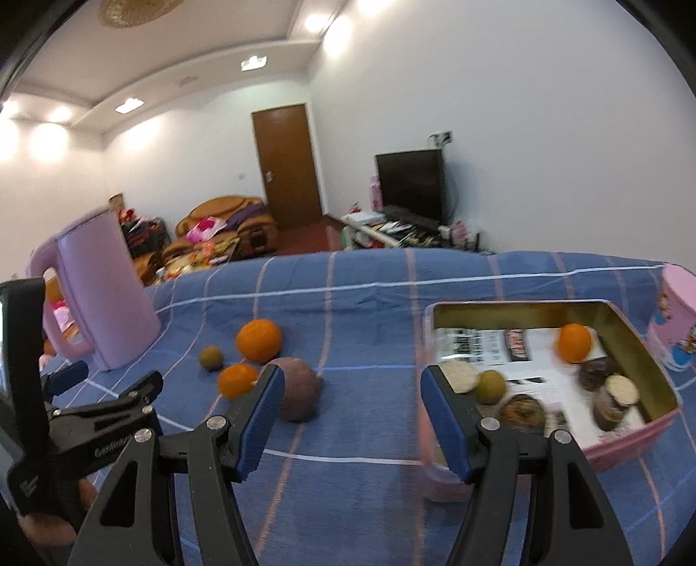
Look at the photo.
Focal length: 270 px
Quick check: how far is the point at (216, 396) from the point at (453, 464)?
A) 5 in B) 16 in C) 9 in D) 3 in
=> C
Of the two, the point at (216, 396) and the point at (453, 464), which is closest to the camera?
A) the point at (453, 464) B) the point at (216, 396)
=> A
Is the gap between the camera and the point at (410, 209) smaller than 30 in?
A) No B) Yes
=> A
